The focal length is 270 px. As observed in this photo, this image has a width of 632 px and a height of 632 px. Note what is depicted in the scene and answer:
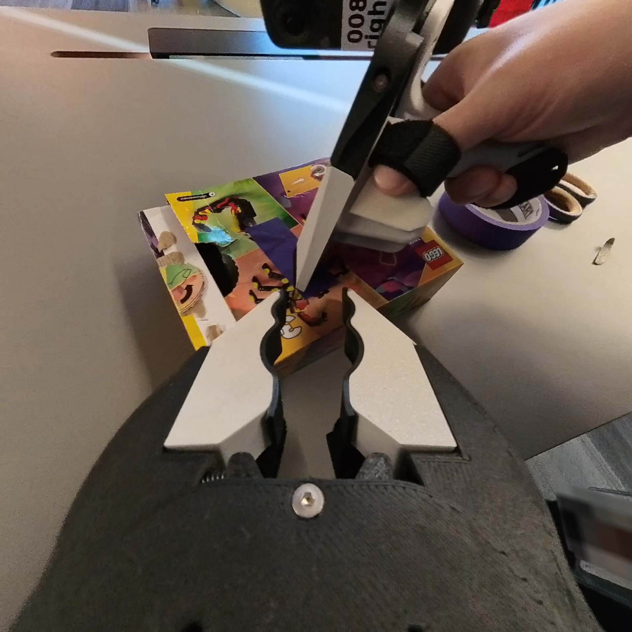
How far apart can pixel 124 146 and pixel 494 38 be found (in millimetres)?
317

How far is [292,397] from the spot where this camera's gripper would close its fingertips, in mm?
70

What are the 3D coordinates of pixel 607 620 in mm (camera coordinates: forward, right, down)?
(152, 167, 174)

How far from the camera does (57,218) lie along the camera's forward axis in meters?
0.217

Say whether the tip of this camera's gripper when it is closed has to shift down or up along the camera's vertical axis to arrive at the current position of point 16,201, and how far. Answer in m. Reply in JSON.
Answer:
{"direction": "up", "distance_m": 0.081}

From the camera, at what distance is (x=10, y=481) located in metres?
0.133

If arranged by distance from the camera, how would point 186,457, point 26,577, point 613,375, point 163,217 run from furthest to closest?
1. point 613,375
2. point 163,217
3. point 26,577
4. point 186,457

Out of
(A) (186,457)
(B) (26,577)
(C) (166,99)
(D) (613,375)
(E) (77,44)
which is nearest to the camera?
(A) (186,457)

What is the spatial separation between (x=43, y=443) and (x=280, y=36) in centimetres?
27.0

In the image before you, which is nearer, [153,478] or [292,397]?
[153,478]

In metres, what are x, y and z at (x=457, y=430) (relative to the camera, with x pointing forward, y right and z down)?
(0.066, 0.035, 0.028)

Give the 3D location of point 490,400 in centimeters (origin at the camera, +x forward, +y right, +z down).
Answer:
(18.1, 11.9, 5.8)

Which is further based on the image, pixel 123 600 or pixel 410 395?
pixel 410 395

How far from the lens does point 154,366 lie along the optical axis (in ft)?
0.551

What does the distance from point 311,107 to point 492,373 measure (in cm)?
38.1

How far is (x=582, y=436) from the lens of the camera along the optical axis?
936mm

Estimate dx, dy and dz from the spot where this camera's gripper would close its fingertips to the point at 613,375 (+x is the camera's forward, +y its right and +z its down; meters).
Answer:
(0.048, 0.226, 0.059)

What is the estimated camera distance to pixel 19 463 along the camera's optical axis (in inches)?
5.38

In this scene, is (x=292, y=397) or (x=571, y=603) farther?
(x=292, y=397)

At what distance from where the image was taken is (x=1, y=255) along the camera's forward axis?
195mm

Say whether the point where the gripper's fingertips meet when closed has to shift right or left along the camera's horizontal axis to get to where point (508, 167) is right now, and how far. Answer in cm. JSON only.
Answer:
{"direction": "right", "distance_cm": 10.4}

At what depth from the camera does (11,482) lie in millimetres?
133

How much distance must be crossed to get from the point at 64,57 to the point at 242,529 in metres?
0.576

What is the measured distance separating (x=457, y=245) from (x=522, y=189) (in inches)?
4.30

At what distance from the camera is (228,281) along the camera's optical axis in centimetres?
15.6

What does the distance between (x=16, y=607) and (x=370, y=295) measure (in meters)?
0.216

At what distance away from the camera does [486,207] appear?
0.518 ft
